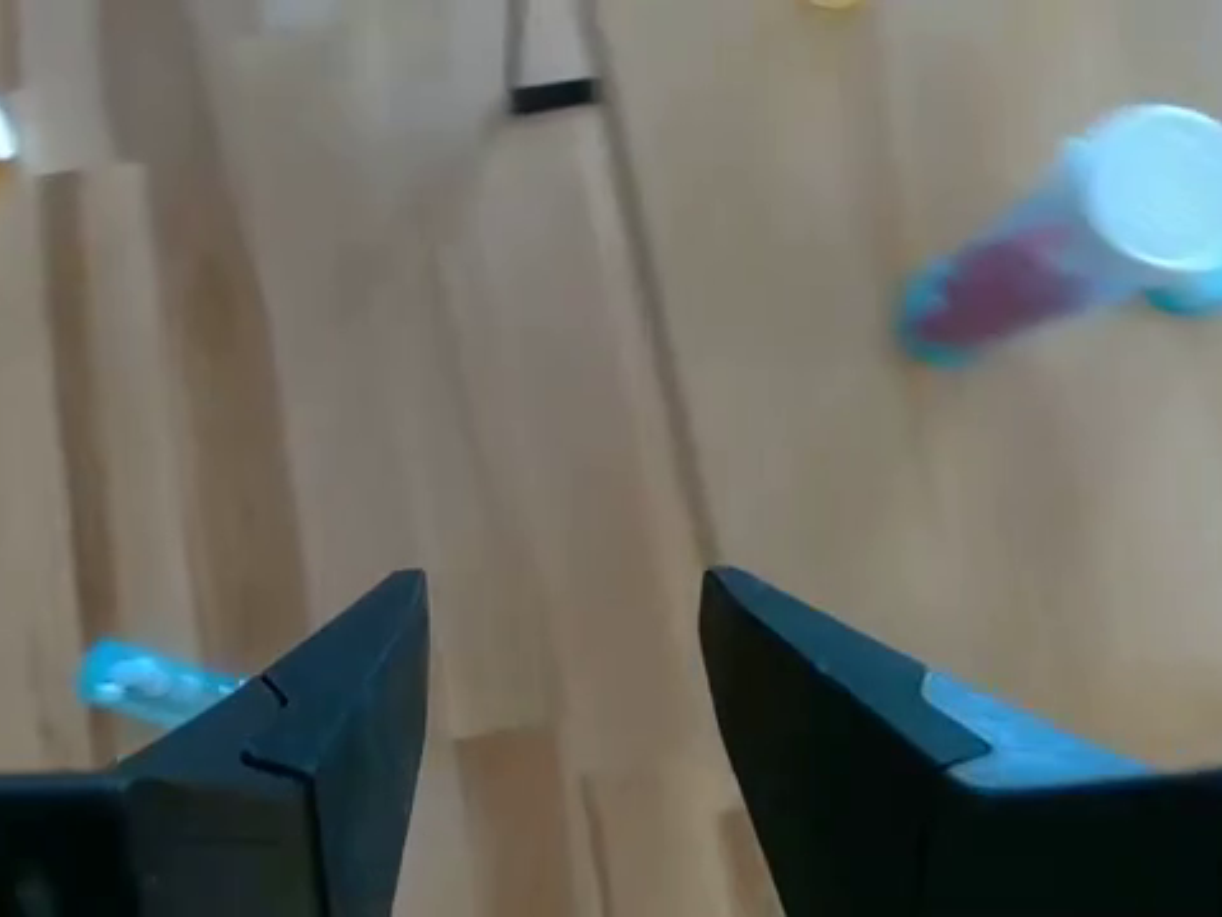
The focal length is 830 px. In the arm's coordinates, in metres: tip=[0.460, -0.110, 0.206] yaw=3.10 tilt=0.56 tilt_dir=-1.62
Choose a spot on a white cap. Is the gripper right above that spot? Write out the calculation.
White cap: pixel (1172, 177)
Where the gripper would land: (522, 617)
Offset right in the image ≈ 0.088 m
Offset up in the image ≈ 0.062 m
Image right, in the arm's axes = (cos(yaw), sin(yaw)) = (cos(3.10), sin(3.10)) = (-0.999, 0.042)
Image up, in the arm's axes = (-sin(yaw), cos(yaw)) = (-0.042, -0.999)
Move = offset right × image right + offset up × image up = 0.088 × (-0.999, 0.042) + 0.062 × (-0.042, -0.999) = (-0.091, -0.058) m
Goal = tip + move = (0.460, -0.110) + (-0.091, -0.058) = (0.369, -0.168) m
Length of the move = √((-0.091)² + (-0.058)²) = 0.108 m
Lined up (within 0.02 m)? 0.108 ≥ 0.02, so no
